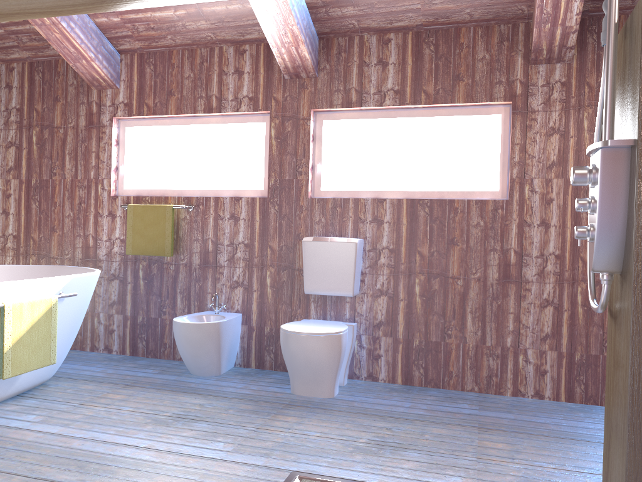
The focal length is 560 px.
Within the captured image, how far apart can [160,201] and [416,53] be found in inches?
80.1

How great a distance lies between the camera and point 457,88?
3388mm

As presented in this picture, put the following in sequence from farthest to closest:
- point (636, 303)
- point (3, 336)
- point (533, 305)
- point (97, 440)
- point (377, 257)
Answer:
point (377, 257) → point (533, 305) → point (3, 336) → point (97, 440) → point (636, 303)

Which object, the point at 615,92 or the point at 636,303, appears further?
the point at 615,92

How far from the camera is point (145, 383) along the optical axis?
333 cm

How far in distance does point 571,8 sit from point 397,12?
976mm

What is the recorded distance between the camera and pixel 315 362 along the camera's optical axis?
305cm

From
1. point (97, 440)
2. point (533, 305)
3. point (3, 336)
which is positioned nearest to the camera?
point (97, 440)

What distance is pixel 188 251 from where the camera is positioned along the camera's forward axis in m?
3.94

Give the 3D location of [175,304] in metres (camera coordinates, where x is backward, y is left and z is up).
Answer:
(-3.97, 1.04, -0.45)

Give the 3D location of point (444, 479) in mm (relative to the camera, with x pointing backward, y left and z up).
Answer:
(-2130, -474, -912)

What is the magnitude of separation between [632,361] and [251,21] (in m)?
3.11

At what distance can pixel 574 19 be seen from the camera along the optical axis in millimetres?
2914

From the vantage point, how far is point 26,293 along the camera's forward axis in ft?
9.06

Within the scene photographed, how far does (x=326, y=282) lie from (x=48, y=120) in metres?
2.59

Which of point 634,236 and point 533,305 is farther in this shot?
point 533,305

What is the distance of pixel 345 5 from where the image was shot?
132 inches

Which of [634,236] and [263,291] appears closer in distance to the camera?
[634,236]

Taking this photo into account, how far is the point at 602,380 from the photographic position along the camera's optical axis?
315 centimetres

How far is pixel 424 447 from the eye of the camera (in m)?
2.45

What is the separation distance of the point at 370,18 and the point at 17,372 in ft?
9.08

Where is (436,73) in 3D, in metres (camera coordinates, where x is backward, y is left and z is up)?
(-3.43, -0.71, 1.03)

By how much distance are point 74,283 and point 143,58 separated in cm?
181
